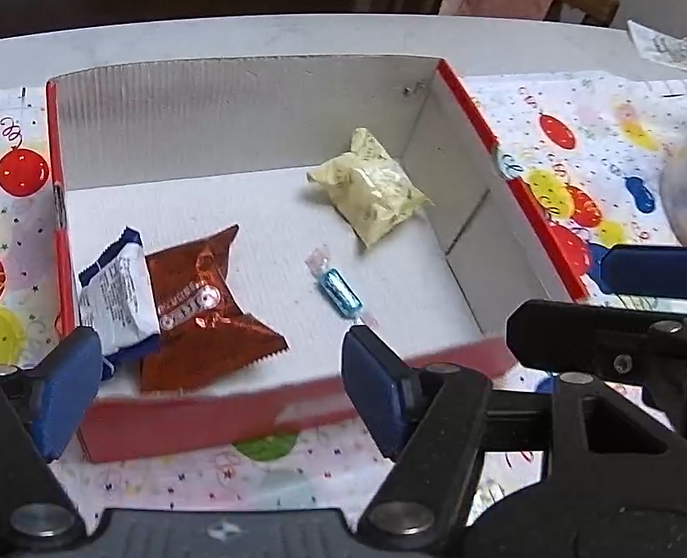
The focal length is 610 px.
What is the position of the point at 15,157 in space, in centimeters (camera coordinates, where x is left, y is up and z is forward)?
(24.8, 8.9, 41.3)

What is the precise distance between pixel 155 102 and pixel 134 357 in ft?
0.550

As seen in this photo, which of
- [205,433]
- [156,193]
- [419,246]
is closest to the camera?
[205,433]

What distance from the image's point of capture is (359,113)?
450 millimetres

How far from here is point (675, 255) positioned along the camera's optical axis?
0.170 m

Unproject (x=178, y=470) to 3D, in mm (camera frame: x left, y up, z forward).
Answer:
(90, -113, 335)

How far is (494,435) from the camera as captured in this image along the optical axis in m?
0.101

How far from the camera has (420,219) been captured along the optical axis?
48.3 cm

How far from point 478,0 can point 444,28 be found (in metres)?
0.301

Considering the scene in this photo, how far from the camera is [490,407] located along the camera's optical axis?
0.101m

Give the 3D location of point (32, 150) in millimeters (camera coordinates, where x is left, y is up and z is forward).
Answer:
(238, 96, 420)

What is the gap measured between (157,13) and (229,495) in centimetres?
168.3

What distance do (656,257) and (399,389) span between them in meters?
0.107

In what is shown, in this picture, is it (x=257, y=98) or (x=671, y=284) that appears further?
(x=257, y=98)

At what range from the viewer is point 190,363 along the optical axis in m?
0.343

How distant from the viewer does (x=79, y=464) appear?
12.49 inches

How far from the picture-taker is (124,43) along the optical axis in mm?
512

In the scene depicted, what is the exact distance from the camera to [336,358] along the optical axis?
0.400 m

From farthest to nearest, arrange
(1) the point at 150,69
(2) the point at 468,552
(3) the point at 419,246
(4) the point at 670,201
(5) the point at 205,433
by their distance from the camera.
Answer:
(4) the point at 670,201, (3) the point at 419,246, (1) the point at 150,69, (5) the point at 205,433, (2) the point at 468,552

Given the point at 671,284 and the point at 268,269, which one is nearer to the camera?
the point at 671,284

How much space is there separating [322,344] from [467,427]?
0.317m

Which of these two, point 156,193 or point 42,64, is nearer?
point 156,193

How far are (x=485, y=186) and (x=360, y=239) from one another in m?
0.103
